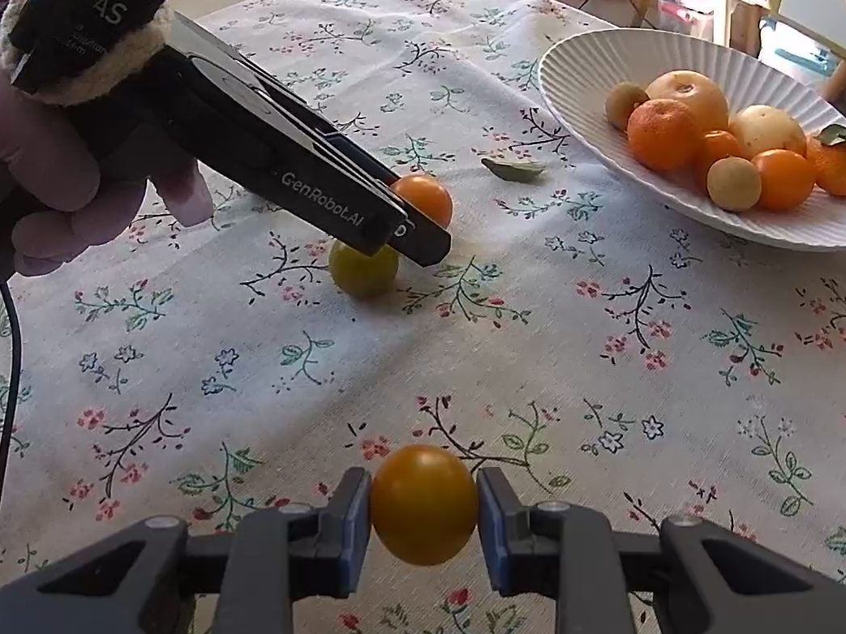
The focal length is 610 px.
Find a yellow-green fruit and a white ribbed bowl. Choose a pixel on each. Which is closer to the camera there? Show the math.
Yellow-green fruit: at (357, 273), depth ≈ 24.4 cm
White ribbed bowl: at (578, 72), depth ≈ 31.2 cm
Comparison: 24.4 < 31.2
Answer: yellow-green fruit
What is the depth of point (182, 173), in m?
0.189
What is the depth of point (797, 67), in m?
0.923
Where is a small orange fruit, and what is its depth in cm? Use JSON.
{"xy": [663, 138], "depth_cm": 25.8}
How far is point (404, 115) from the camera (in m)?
0.347
